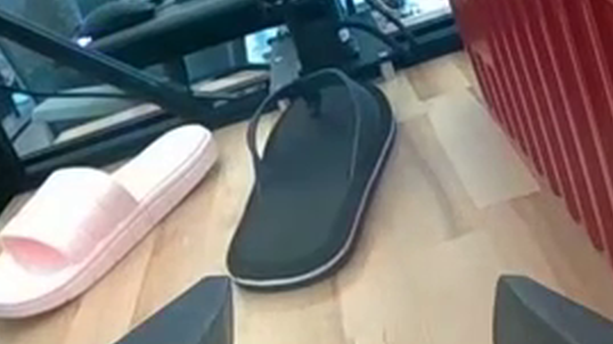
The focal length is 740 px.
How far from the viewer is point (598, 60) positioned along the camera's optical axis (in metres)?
0.227

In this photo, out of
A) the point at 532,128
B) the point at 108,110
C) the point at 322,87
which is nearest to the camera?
the point at 532,128

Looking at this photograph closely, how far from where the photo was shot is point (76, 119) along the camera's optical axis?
870 mm

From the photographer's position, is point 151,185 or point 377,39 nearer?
point 151,185

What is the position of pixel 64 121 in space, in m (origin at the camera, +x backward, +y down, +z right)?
(-0.865, -0.059, -0.283)

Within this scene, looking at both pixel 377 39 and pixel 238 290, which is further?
pixel 377 39

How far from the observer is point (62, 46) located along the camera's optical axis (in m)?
0.725

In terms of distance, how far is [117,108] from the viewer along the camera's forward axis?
86.9 centimetres

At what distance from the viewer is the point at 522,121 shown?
16.31 inches

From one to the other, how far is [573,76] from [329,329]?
0.197 metres

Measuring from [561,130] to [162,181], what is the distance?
37.3cm

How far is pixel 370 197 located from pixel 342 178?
0.075 feet

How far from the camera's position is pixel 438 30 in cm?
77.0

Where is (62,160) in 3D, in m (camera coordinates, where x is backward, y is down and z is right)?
(-0.791, -0.012, -0.262)

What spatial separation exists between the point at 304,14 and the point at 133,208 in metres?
0.268

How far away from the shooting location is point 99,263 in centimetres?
54.5

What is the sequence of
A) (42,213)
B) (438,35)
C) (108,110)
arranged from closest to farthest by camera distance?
(42,213)
(438,35)
(108,110)

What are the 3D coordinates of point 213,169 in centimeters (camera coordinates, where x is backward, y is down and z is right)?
(-66.6, -0.2, -8.4)

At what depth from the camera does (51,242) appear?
1.734 ft

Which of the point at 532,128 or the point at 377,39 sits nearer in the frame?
the point at 532,128

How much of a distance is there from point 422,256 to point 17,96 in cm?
55.4

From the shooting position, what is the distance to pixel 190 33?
3.520 feet

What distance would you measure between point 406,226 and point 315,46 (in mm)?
312
